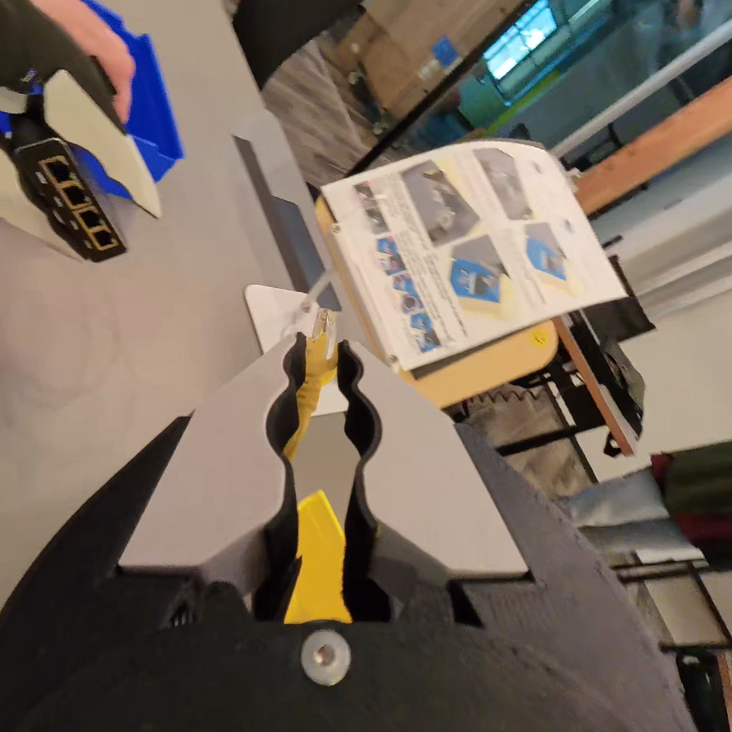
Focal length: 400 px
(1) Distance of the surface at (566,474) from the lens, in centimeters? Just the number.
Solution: 390.5
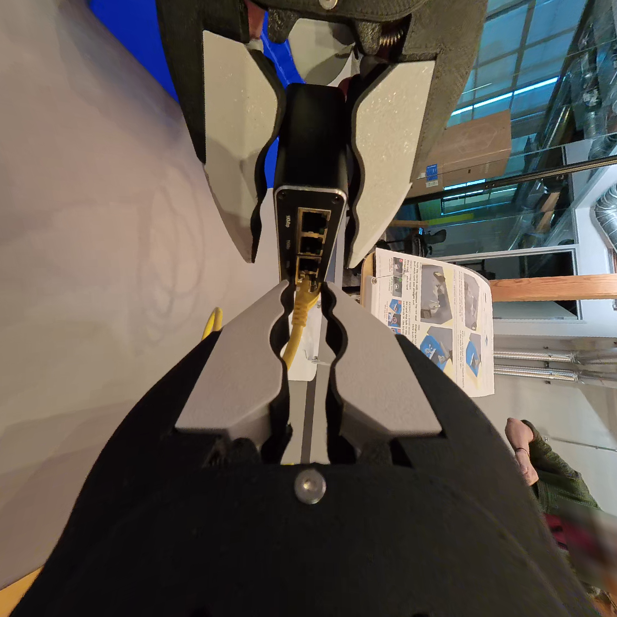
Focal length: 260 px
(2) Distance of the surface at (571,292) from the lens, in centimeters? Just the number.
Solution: 218.9
